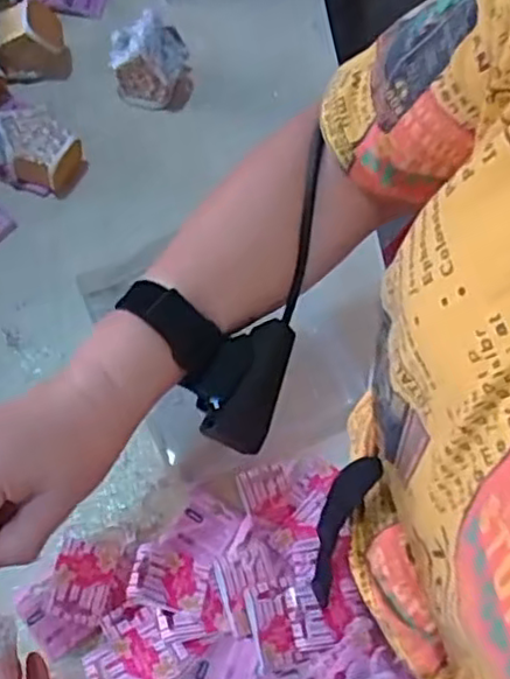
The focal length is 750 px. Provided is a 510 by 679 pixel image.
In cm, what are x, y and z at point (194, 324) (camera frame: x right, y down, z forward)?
(-3.2, -0.8, 38.9)

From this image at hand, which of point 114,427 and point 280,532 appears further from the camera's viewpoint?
point 280,532

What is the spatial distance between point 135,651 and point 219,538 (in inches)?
4.22

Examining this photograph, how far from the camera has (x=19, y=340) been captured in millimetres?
650

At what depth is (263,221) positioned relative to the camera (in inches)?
16.35

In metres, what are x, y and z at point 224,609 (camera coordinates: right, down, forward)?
(-0.025, 0.204, 0.574)

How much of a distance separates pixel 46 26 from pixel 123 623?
1.864 ft

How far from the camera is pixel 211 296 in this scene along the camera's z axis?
0.409 meters

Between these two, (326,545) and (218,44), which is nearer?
(326,545)

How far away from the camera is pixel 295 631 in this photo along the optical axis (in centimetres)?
57.9

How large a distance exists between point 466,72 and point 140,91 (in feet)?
1.597

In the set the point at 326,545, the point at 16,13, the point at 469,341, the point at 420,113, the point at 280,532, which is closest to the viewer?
the point at 469,341

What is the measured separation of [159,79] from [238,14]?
156 millimetres

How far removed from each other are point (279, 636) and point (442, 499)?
0.281 metres

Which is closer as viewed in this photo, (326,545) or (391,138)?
(391,138)

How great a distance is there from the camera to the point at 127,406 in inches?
14.76

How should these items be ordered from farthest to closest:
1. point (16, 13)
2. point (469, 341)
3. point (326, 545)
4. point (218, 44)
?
point (218, 44), point (16, 13), point (326, 545), point (469, 341)

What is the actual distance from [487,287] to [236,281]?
153mm

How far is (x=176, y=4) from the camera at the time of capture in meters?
0.804

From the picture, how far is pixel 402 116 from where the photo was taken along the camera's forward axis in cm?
36.4

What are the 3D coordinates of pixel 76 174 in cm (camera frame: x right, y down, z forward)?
(-17.2, -15.9, 70.6)

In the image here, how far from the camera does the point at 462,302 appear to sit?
30.3 cm

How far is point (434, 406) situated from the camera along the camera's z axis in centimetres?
33.5
